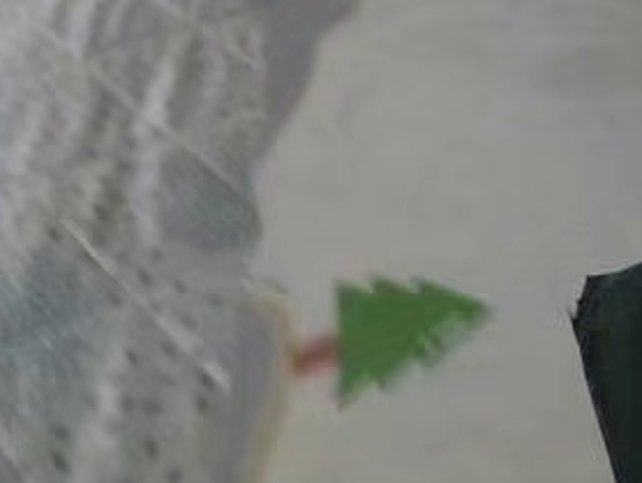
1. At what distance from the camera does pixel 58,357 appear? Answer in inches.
16.0in.
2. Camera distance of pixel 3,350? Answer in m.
0.404m.
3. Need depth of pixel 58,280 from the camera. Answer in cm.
44.4cm.
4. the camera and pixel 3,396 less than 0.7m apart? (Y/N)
Y.
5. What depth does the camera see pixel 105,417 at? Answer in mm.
387mm.
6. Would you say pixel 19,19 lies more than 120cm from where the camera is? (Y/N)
N.
